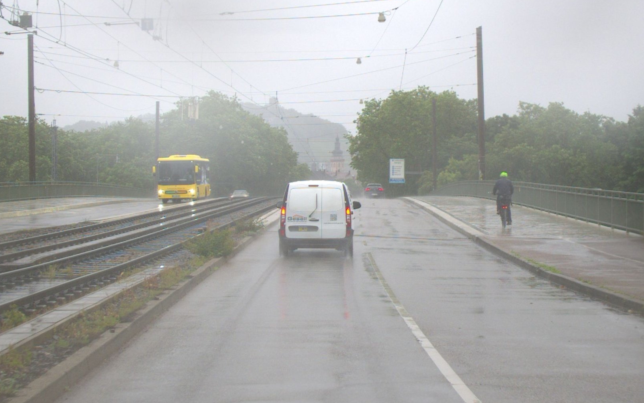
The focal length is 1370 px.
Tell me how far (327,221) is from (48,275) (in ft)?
28.1

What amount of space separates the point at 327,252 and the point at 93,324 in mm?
17583

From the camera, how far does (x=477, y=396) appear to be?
10404 mm

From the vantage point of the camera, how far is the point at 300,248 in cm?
3119

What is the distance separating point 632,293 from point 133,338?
835 centimetres

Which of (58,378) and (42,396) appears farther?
(58,378)

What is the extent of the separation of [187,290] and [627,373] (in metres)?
8.76

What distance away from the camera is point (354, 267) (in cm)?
3098

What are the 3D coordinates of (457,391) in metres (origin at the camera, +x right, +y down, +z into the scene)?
(1.04, 1.44, 10.48)

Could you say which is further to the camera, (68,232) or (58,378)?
(68,232)

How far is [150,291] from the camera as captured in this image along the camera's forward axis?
60.2ft

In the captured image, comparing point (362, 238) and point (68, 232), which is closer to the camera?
point (362, 238)

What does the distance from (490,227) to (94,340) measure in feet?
103

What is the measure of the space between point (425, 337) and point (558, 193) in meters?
44.8

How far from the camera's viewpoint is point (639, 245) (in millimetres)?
33663

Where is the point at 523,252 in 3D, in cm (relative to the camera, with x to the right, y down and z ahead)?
(456, 115, 3092)

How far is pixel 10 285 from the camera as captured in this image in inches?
846

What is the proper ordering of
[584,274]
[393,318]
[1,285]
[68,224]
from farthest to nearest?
[68,224]
[584,274]
[1,285]
[393,318]

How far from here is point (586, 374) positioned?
38.8ft

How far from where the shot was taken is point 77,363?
11.3 meters

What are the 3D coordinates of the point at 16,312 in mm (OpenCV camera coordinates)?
(-3264, 1179, 14543)

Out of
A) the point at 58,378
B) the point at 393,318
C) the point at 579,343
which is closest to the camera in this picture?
the point at 58,378

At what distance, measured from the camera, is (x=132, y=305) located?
639 inches
